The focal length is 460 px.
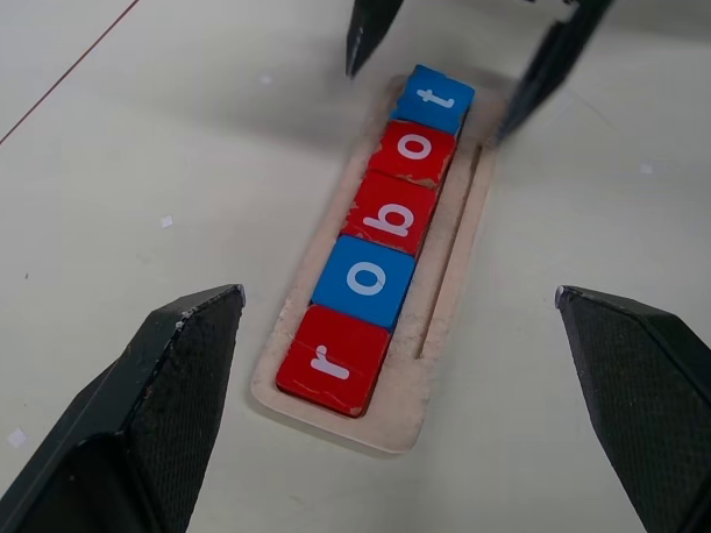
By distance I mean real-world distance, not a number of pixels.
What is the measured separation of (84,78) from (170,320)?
0.218 meters

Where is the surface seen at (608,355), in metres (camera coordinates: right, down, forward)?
(0.045, 0.016, 0.081)

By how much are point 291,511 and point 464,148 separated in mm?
157

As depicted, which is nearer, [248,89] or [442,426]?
[442,426]

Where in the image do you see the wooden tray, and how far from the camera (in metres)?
(449, 291), 0.168 metres

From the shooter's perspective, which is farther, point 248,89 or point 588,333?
point 248,89

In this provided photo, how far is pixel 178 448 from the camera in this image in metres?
0.068

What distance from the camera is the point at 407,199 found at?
0.613 ft

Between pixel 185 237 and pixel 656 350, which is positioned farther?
pixel 185 237

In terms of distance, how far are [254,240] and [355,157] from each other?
58mm

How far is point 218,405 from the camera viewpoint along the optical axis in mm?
85

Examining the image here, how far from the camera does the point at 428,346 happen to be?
15.9 cm

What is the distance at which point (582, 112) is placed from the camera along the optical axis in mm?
208

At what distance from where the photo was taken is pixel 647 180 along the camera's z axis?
0.629 ft

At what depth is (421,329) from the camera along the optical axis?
0.533 feet

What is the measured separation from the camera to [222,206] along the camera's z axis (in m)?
0.193

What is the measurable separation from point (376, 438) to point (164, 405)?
0.096 metres

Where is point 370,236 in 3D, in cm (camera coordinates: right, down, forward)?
(0.6, -1.2, 17.9)
